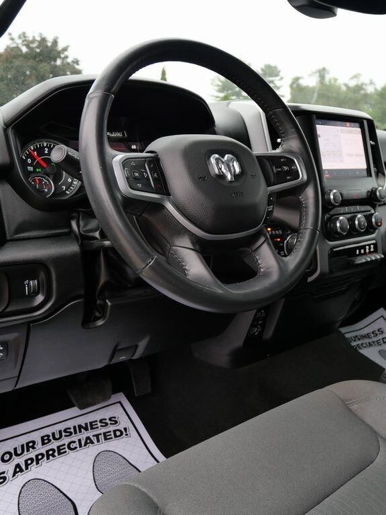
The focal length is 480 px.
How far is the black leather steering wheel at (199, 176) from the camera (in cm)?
68.0
